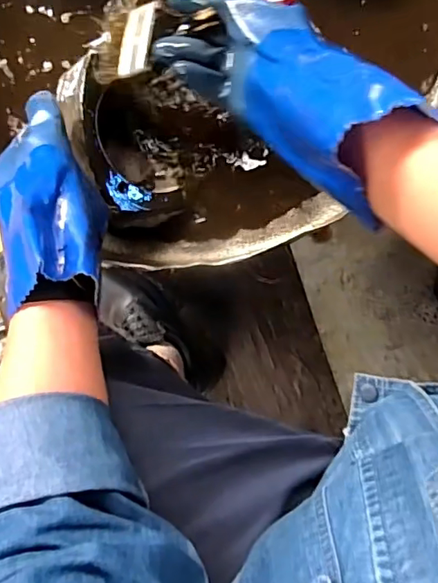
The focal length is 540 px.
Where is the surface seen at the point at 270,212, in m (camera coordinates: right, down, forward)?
(0.053, -0.086, 0.551)

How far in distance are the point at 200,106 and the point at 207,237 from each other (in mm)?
137

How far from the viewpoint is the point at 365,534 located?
281 millimetres

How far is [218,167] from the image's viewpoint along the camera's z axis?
0.548 metres

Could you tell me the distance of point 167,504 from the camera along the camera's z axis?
427 mm

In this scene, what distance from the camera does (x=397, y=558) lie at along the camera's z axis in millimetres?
260

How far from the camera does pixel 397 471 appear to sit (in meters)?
0.306

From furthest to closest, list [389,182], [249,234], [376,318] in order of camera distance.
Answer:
[376,318] > [249,234] > [389,182]

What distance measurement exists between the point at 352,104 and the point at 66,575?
0.300 metres

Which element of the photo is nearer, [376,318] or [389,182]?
[389,182]

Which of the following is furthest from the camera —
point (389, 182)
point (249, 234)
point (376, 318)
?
point (376, 318)

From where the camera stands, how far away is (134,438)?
0.420 meters

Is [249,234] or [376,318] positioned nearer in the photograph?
[249,234]

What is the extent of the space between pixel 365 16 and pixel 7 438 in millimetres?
496

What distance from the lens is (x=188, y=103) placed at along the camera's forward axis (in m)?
0.541

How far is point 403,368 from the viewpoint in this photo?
869 millimetres

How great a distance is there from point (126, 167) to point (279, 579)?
39.1 centimetres

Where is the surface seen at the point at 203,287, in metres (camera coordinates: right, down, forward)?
(-0.027, -0.013, 0.880)

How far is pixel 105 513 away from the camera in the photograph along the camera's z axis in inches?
13.53

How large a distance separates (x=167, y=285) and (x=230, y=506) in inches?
20.16

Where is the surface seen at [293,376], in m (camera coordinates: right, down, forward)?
(0.121, 0.131, 0.891)

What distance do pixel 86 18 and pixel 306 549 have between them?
53.0cm
